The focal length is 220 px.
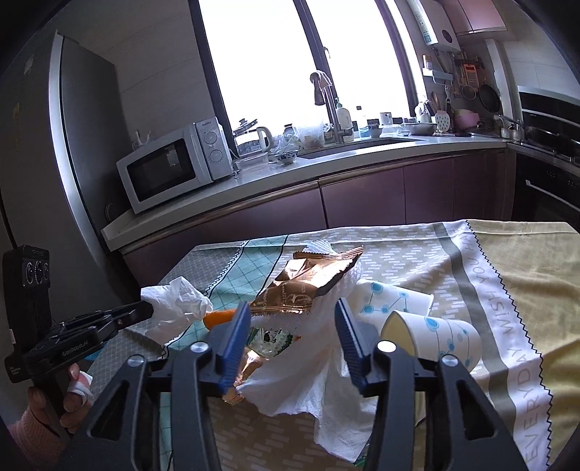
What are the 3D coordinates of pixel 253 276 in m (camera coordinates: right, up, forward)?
(-0.060, -0.040, 0.351)

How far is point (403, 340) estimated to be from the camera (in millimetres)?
121

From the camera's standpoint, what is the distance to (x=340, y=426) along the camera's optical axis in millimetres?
118

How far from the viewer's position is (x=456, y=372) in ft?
0.181

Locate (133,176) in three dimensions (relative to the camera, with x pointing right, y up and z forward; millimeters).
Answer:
(-625, 293, 683)

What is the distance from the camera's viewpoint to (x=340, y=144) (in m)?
1.076

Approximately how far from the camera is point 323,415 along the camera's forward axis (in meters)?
0.123

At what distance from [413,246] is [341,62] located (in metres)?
1.440

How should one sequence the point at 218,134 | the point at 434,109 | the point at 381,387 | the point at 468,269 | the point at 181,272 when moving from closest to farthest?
1. the point at 381,387
2. the point at 468,269
3. the point at 181,272
4. the point at 218,134
5. the point at 434,109

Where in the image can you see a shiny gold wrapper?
[308,283]

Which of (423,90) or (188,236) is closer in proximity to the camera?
(188,236)

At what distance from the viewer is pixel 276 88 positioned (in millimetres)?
1055

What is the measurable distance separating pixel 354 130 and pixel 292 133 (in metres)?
0.363

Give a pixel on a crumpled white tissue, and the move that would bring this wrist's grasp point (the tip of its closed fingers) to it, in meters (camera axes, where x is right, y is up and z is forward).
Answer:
(174, 304), offset (-0.108, -0.013, 0.051)

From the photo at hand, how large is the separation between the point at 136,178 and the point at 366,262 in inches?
34.08

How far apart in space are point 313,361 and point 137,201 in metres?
0.901

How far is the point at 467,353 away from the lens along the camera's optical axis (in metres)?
0.109

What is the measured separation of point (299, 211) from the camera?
27.33 inches

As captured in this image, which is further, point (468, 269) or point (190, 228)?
point (190, 228)
